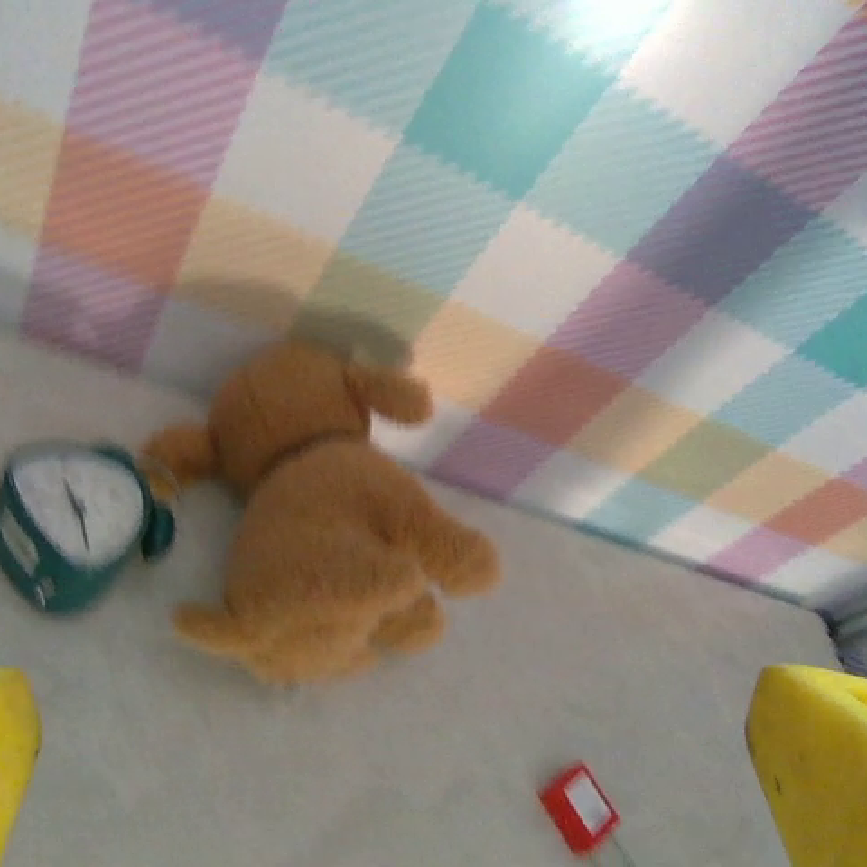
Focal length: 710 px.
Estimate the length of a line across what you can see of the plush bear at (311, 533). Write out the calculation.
Real size ≈ 22.2 cm
Edge pixels: (242, 368), (367, 666)
Size in the image = sqrt((367 - 242)^2 + (666 - 368)^2) = 323 px
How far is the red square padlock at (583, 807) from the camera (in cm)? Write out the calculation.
Real size ≈ 4.0 cm
Edge pixels: (557, 825), (604, 794)
Size in the image = sqrt((604 - 557)^2 + (825 - 794)^2) = 56 px
Distance from the camera = focal length * real size / size in the image = 710 * 4.0 / 56 = 50.7 cm
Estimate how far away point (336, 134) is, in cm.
41.6
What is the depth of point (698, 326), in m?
0.525
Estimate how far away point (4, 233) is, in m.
0.460
